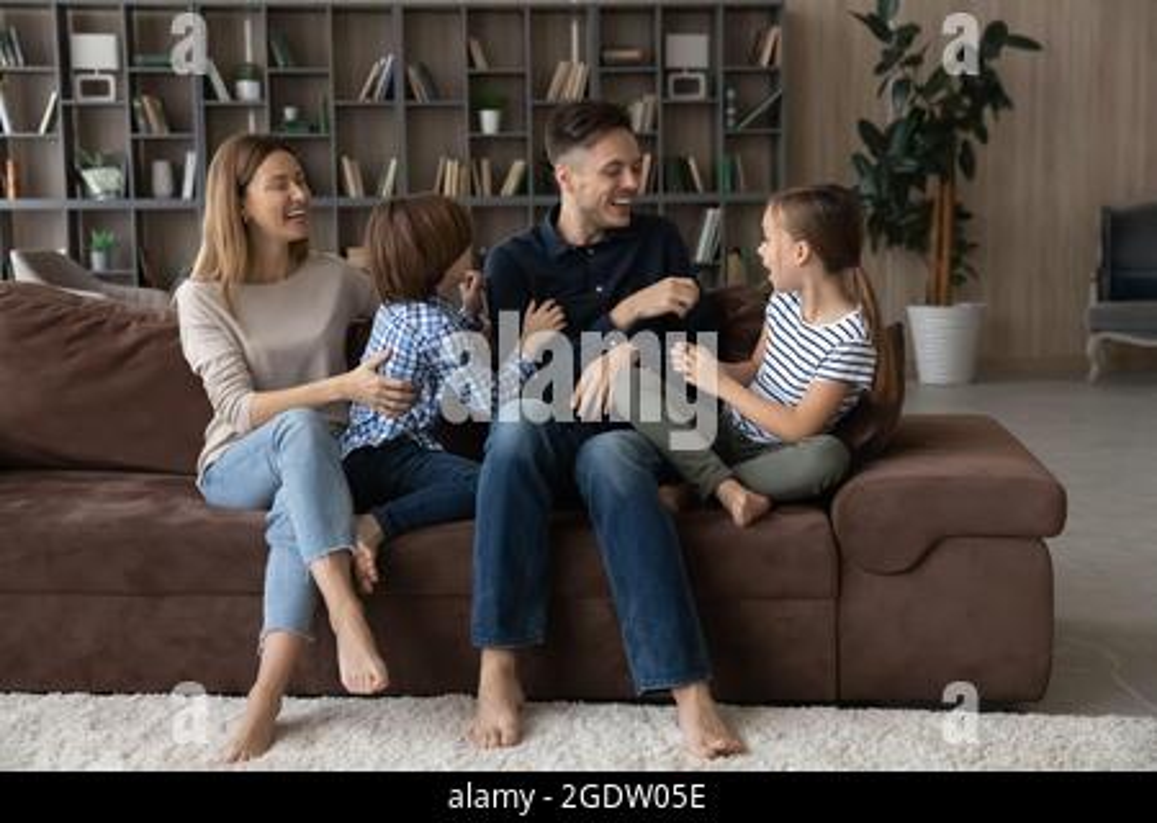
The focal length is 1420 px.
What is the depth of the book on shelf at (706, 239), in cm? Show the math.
Edge pixels: (716, 207), (703, 264)
Physical size ≈ 31.7 cm
Size in pixels = sqrt((716 - 703)^2 + (264 - 207)^2) = 58 px
Distance = focal length * physical size / size in pixels = 1420 * 31.7 / 58 = 776.1 cm
